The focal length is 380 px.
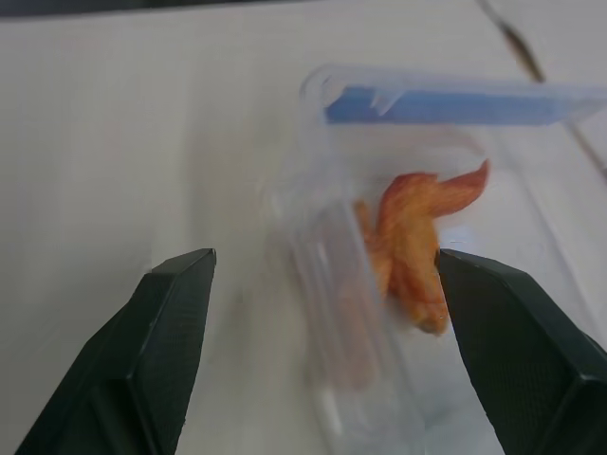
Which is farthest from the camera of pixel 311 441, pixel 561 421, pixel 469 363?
pixel 311 441

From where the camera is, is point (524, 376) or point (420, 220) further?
point (420, 220)

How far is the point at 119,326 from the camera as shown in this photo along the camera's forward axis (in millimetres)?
63

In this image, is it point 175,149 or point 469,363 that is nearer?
point 469,363

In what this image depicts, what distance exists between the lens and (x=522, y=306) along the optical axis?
0.067m

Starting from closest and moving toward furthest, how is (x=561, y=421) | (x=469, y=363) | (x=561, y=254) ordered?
(x=561, y=421) < (x=469, y=363) < (x=561, y=254)

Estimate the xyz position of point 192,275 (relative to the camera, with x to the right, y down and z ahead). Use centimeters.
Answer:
(-2.4, 1.0, 8.1)

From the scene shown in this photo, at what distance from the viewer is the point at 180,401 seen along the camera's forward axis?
0.073 meters

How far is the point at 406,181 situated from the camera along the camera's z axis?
156 millimetres

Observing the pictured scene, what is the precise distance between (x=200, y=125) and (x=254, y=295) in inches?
2.98

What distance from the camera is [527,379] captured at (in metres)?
0.065

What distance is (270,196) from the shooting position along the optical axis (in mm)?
148

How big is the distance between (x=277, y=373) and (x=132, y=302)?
0.068 m

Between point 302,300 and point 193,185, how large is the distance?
0.196 feet

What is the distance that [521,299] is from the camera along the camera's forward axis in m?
0.068

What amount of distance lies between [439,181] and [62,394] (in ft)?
0.544

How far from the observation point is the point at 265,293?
0.132m

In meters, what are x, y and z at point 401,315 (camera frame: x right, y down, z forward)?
(0.038, 0.033, 0.144)

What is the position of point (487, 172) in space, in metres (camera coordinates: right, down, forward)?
(0.091, -0.028, 0.185)

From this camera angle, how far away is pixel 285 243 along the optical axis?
5.59 inches

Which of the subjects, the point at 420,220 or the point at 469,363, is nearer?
the point at 469,363

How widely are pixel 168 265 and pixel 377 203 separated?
0.344 ft
